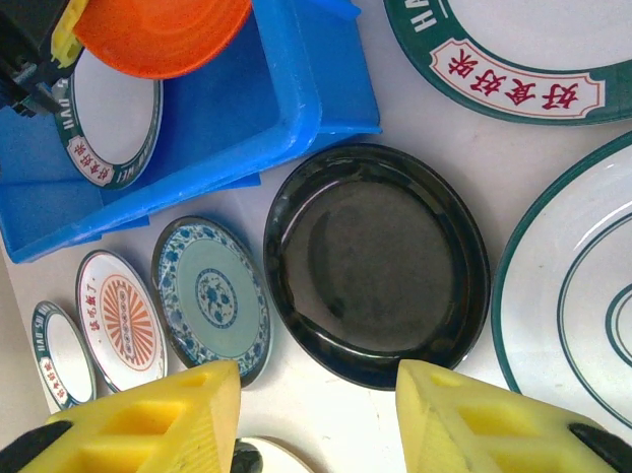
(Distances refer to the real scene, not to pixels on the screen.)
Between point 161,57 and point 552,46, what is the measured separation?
212mm

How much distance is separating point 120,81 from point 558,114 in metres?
0.340

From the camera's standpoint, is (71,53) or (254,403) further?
(254,403)

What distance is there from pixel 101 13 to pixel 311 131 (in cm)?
19.3

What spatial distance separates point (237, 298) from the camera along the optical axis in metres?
0.329

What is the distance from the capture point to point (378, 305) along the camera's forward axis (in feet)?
0.816

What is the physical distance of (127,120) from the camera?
354 mm

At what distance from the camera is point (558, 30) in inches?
6.96

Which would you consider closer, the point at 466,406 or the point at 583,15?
the point at 466,406

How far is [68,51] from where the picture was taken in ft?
0.816

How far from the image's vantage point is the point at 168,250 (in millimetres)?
361

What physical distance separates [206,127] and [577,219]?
25.5 centimetres

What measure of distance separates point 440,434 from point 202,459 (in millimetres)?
40

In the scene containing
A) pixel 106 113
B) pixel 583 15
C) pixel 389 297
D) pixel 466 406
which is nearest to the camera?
pixel 466 406

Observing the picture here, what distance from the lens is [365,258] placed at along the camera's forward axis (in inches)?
9.77

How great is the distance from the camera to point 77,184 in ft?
1.331

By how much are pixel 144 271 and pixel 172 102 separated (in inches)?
6.97

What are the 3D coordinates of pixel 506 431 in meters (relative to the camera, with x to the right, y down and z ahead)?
(0.034, 0.035, 0.071)

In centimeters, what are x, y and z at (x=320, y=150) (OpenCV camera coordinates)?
(0.3, -5.2, 24.3)

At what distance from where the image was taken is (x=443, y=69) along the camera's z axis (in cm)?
19.3

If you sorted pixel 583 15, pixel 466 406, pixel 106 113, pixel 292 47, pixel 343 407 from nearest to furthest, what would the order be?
pixel 466 406 → pixel 292 47 → pixel 583 15 → pixel 343 407 → pixel 106 113

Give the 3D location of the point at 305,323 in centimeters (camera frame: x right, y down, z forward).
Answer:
(-0.7, 6.0, 27.7)

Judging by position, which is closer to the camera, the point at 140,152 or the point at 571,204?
the point at 571,204
